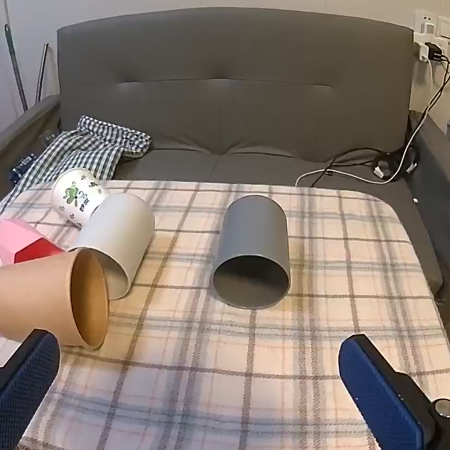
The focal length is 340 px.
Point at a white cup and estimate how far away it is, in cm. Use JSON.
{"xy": [78, 193], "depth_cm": 38.4}
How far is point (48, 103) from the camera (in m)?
1.05
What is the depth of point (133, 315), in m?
0.31
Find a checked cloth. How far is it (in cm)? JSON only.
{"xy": [205, 395], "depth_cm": 24.6}
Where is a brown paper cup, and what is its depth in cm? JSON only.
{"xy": [57, 294], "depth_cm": 23.9}
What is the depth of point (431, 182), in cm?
70.9
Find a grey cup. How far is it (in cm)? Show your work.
Position in the image: (250, 265)
Edge pixels: (251, 195), (251, 308)
Span in the image = 308 − 195 = 113 px
True span ≈ 11.3 cm
Depth = focal length × true span ÷ span in the image = 340 × 11.3 ÷ 113 = 34.0 cm
